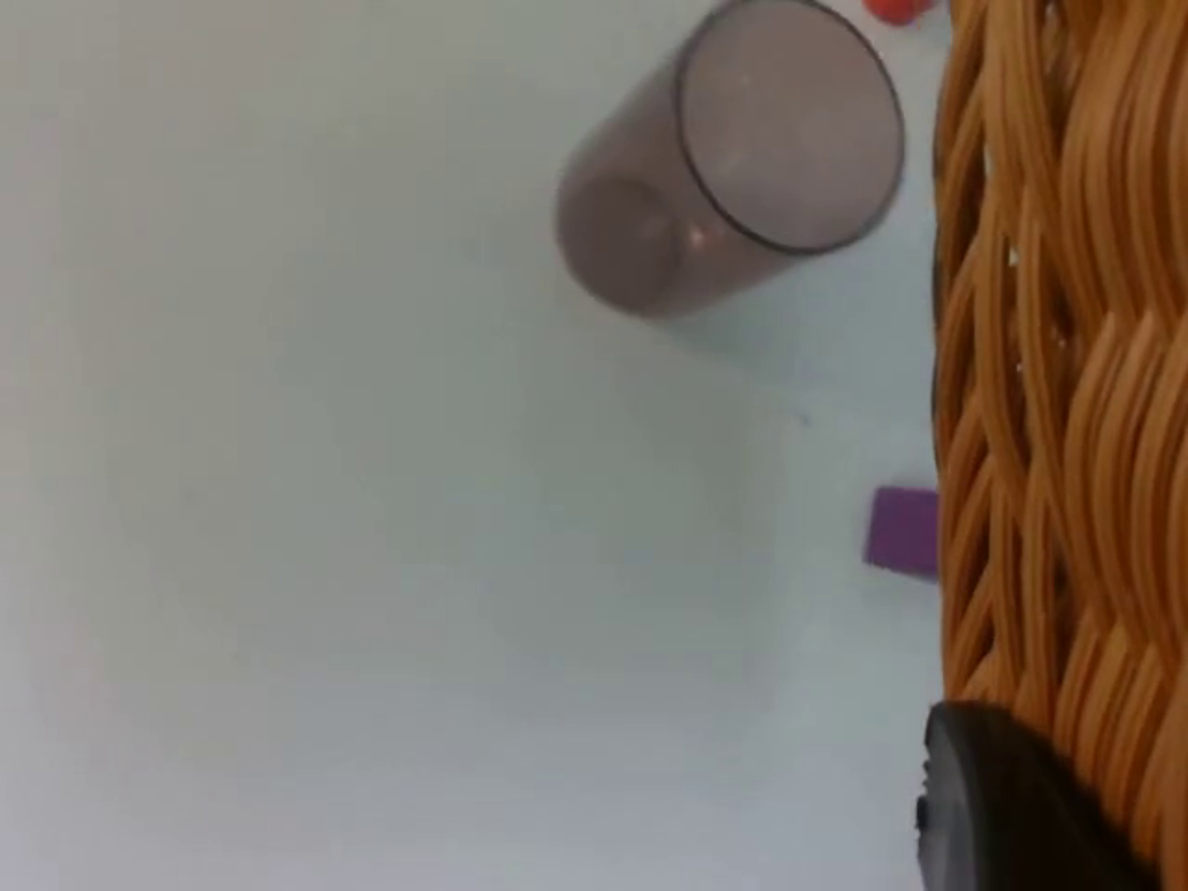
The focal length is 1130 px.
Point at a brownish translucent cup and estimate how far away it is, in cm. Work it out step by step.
Pixel: (789, 156)
Endpoints: (611, 304), (867, 43)
Span in pixels = √((867 - 611)² + (304 - 43)²) = 366 px
Real span ≈ 11.1 cm
Distance = focal length × real span / span in pixels = 1130 × 11.1 / 366 = 34.3 cm
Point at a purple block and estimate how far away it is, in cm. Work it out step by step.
Pixel: (904, 520)
Endpoints: (901, 572), (907, 489)
Span in pixels = √((907 - 901)² + (572 - 489)²) = 83 px
Real span ≈ 3.1 cm
Distance = focal length × real span / span in pixels = 1130 × 3.1 / 83 = 42.2 cm
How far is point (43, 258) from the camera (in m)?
0.313
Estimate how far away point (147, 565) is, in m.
0.313
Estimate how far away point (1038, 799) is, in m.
0.102
